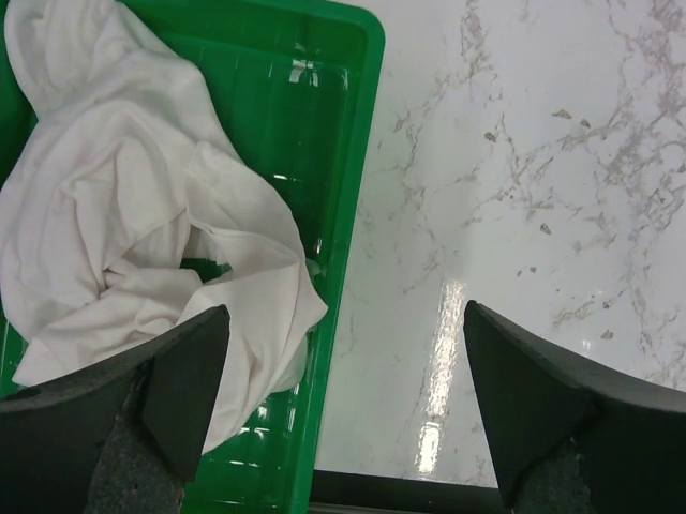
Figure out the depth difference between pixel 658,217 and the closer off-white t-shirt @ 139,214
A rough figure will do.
approx. 9 cm
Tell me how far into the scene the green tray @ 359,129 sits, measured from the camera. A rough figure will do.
approx. 26 cm
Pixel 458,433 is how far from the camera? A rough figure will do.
approx. 34 cm
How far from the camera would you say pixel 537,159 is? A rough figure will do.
approx. 33 cm
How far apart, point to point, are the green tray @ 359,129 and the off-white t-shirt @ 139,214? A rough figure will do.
approx. 14 cm
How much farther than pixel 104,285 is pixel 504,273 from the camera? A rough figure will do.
approx. 9 cm
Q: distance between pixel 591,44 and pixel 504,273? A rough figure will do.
approx. 19 cm
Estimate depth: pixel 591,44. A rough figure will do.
approx. 33 cm
